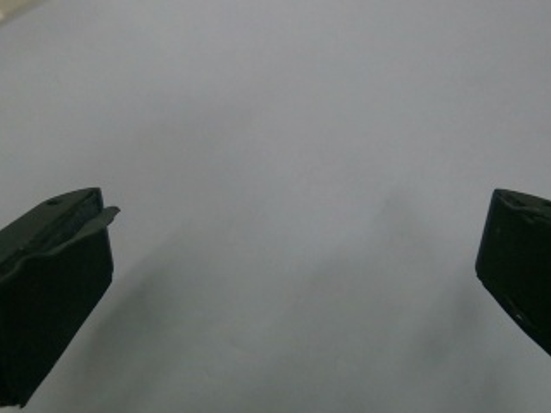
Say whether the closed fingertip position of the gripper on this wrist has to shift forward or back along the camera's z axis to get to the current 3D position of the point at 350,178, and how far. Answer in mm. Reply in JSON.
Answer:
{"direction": "forward", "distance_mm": 20}

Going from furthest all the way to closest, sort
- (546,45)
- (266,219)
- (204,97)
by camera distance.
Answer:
(546,45) > (204,97) > (266,219)

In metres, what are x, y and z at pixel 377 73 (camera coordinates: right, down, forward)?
(0.043, -0.055, 0.156)

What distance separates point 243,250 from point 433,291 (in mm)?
60

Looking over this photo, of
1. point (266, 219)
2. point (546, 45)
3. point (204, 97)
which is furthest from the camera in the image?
point (546, 45)

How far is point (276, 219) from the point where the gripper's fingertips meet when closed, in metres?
0.014

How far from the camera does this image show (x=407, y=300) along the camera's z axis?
0.114 m

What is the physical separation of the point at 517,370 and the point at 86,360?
0.121 metres

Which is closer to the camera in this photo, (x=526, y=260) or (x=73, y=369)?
(x=526, y=260)

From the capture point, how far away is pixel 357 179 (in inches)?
5.20

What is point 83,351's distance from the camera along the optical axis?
0.101 meters

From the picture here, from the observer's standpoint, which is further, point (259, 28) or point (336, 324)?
point (259, 28)

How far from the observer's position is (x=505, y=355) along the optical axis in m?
0.110

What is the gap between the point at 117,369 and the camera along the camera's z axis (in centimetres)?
10.0

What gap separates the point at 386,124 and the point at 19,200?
131 millimetres

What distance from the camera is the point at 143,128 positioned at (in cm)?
13.5

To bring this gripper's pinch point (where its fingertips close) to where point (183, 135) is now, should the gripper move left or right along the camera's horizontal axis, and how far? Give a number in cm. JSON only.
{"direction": "left", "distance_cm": 4.2}

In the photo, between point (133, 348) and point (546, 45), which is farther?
point (546, 45)

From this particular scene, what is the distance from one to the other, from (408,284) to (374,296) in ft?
0.040

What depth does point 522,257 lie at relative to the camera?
0.255ft

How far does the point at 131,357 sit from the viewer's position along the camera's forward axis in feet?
0.333

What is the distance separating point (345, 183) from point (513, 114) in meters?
0.080

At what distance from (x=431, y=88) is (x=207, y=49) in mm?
94

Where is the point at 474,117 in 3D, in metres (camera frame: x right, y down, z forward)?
(0.079, -0.035, 0.149)

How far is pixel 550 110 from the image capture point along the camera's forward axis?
154 millimetres

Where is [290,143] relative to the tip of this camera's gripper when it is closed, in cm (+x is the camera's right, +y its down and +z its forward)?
(-0.3, -2.5, 2.5)

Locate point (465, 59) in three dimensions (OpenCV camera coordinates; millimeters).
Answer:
(83, -64, 163)
